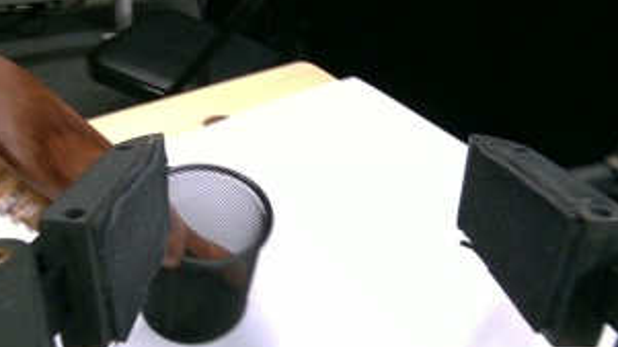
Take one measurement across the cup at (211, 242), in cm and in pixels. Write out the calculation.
Real size ≈ 12.5 cm
Edges: (193, 341), (226, 169)
Size in pixels = √((226 - 193)² + (341 - 169)²) = 175 px
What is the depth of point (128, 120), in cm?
53.5
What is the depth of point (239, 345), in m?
0.327
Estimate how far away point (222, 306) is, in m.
0.301
